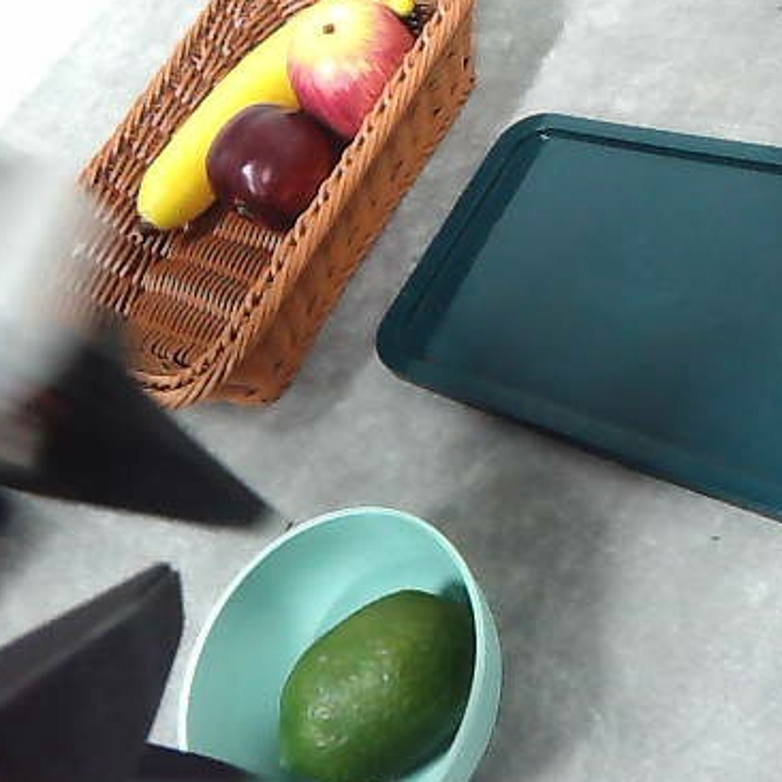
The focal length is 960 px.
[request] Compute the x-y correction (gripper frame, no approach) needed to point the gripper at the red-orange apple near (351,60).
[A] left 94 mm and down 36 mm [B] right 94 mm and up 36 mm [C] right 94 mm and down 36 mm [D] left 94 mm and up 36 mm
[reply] [D] left 94 mm and up 36 mm
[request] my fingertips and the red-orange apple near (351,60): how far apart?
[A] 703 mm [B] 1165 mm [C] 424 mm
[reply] [C] 424 mm
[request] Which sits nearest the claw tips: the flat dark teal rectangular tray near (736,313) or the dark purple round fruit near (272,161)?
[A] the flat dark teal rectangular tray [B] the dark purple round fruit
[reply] [A] the flat dark teal rectangular tray
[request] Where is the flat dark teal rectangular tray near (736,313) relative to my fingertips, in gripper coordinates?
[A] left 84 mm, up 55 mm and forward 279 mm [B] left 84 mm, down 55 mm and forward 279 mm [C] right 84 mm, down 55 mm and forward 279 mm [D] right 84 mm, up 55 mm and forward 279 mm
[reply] [C] right 84 mm, down 55 mm and forward 279 mm
